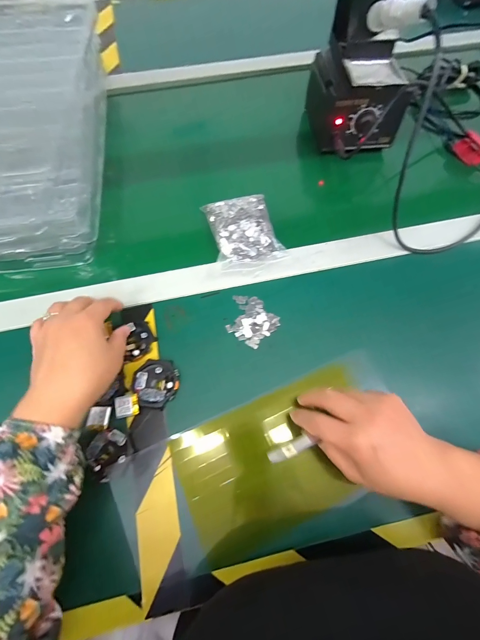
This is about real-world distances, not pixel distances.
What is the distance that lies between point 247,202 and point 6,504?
39.4 centimetres

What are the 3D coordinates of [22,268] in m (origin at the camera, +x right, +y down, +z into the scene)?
(-0.297, -0.070, 0.411)

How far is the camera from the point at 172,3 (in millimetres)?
747

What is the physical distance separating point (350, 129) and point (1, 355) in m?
0.597

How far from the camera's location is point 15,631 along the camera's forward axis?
0.632 feet

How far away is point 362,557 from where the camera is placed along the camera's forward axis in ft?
0.816

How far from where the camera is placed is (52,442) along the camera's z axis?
8.90 inches

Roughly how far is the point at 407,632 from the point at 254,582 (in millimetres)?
114

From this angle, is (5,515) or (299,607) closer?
(5,515)

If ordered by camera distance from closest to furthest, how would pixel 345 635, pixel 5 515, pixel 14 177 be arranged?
1. pixel 5 515
2. pixel 345 635
3. pixel 14 177

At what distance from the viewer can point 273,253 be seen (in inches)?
15.25

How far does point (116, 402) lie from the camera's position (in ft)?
1.048

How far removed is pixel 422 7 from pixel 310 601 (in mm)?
541

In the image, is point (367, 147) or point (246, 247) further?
point (367, 147)

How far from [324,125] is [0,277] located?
0.532 metres

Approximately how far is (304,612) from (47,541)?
7.91 inches

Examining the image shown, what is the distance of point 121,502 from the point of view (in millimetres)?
291

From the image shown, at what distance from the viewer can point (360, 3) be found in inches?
15.43

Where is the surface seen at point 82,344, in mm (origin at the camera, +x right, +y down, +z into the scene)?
(-136, 21, 261)

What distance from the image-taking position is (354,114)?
44.6 cm

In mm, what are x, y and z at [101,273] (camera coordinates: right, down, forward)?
(-214, -71, 466)

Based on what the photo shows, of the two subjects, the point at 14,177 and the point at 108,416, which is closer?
the point at 108,416

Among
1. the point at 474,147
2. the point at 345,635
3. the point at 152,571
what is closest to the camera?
the point at 345,635
